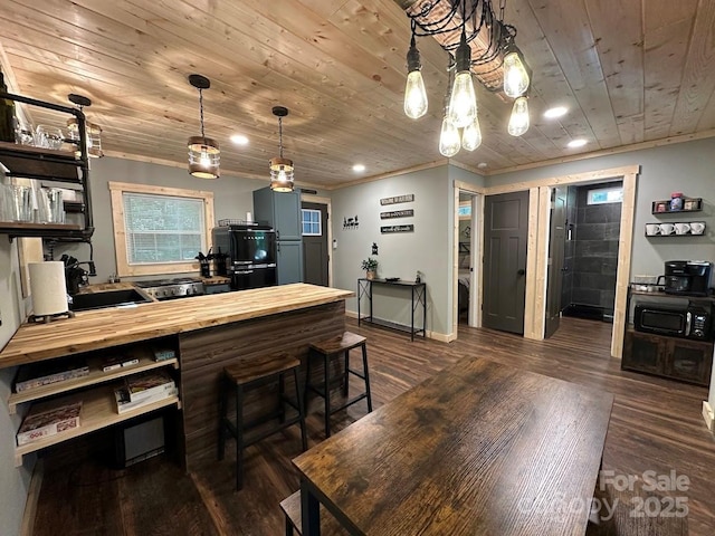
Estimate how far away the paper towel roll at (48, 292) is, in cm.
161.7
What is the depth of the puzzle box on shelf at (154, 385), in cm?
170.3
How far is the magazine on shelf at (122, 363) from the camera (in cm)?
159.1
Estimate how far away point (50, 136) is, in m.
1.374
